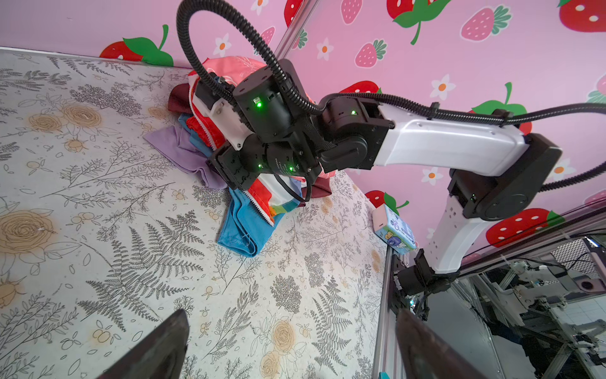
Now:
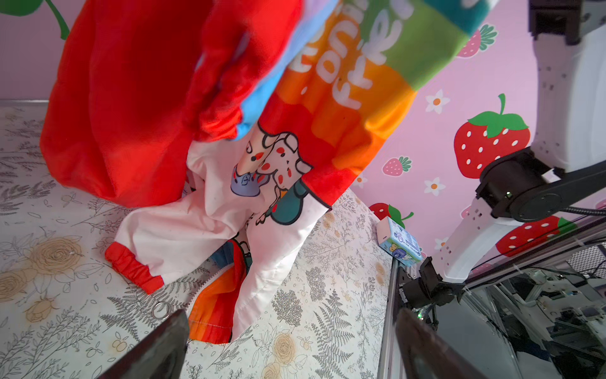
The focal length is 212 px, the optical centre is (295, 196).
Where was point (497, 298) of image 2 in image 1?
[478, 286]
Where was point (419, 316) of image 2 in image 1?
[412, 303]
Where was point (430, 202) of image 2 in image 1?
[425, 191]
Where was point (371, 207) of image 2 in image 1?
[367, 194]
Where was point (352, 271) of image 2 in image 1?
[350, 258]
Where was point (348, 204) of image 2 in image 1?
[345, 190]
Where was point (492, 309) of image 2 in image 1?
[474, 296]
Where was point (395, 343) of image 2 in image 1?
[391, 333]
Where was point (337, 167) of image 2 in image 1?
moved
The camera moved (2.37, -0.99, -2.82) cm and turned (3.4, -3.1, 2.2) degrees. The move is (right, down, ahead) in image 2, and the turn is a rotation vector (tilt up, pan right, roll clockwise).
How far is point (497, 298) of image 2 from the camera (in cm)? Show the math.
Same point in image 1: (478, 286)
Lens distortion: small, but non-square pixels can throw off triangulation
Depth by eye ≈ 104.4 cm
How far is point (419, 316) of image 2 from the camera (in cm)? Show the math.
Same point in image 1: (412, 303)
Lens distortion: small, but non-square pixels can throw off triangulation
Depth by eye ≈ 54.1 cm
